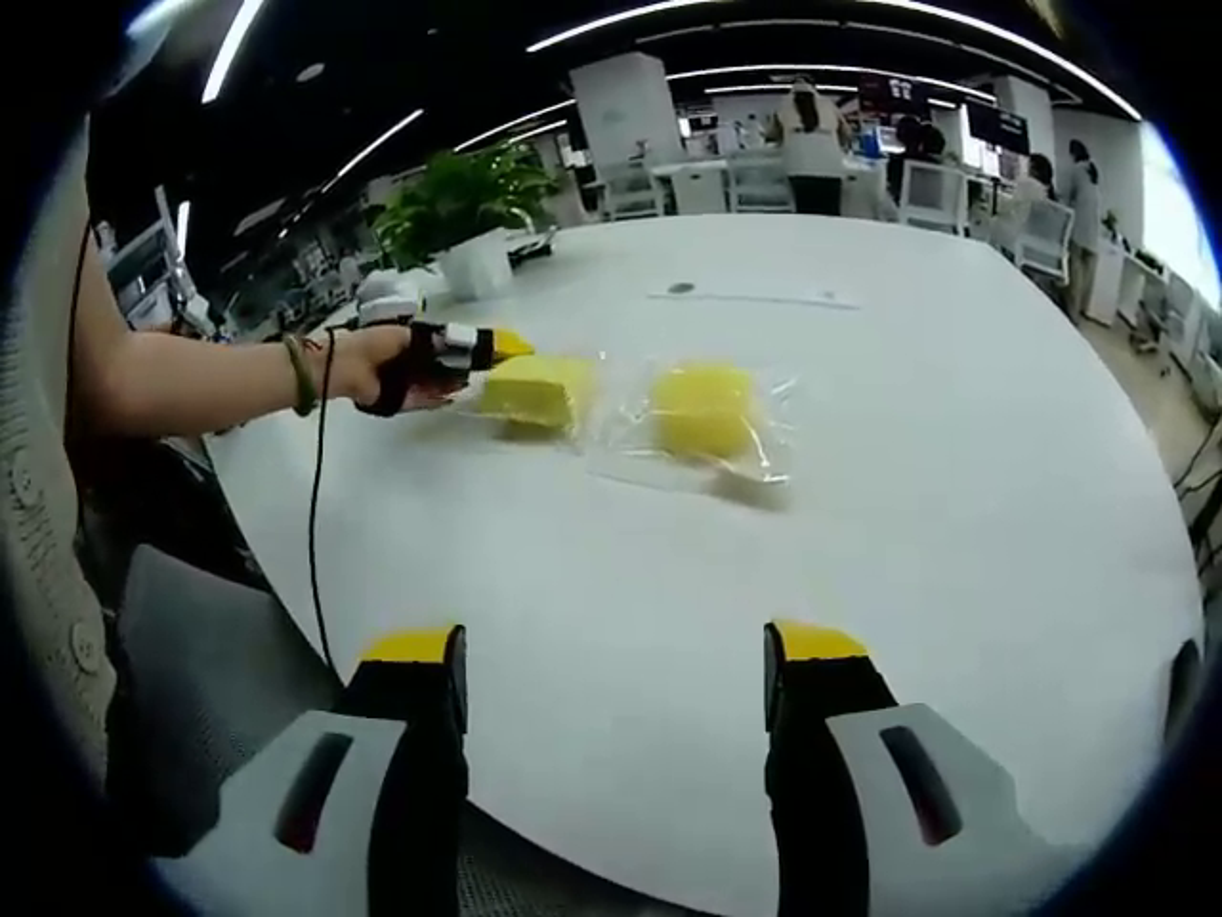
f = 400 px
A grasp on the yellow silicone block near [701, 400] requires a jaw opening of about 2.8 inches.
The yellow silicone block near [701, 400] lies at a distance from the potted plant near [451, 218] of about 25.0 inches.
The depth of the potted plant near [451, 218] is 24.4 inches.
The camera sees the yellow silicone block near [701, 400] at a depth of 11.2 inches.
